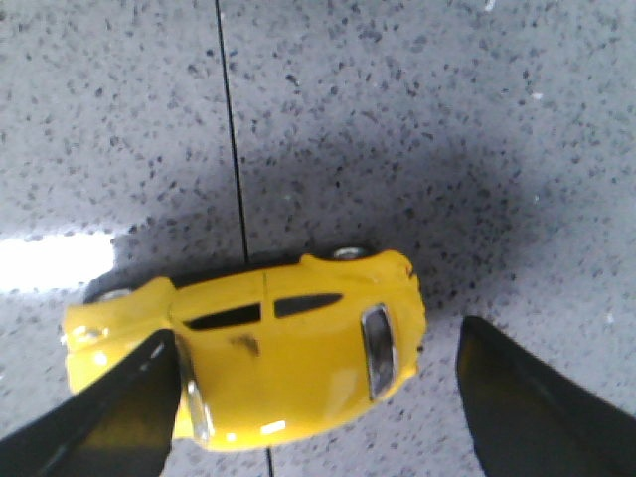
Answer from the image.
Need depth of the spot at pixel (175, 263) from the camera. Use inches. ~6.0 inches
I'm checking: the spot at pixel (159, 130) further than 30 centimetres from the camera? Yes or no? no
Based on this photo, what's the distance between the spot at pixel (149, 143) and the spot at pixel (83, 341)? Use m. ~0.057 metres
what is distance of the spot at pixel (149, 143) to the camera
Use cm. ~14.3 centimetres
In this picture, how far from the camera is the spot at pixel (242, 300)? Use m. ~0.122 metres
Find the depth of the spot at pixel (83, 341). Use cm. ~12.7 centimetres
